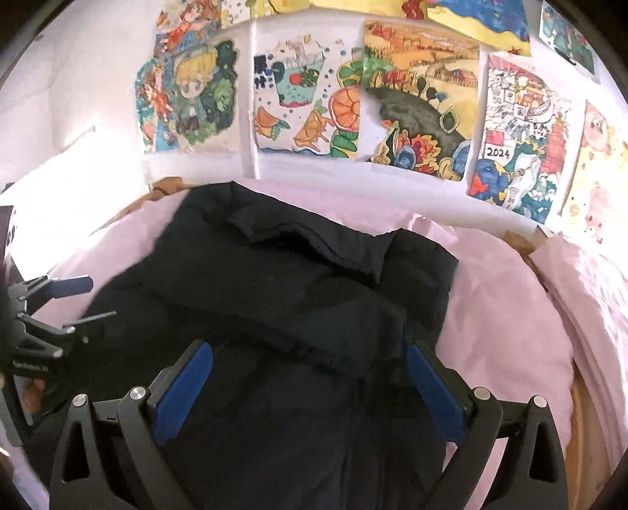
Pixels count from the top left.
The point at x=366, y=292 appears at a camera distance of 301 mm.
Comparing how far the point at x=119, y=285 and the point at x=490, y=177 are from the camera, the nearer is the point at x=119, y=285.
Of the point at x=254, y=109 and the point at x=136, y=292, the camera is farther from the point at x=254, y=109.
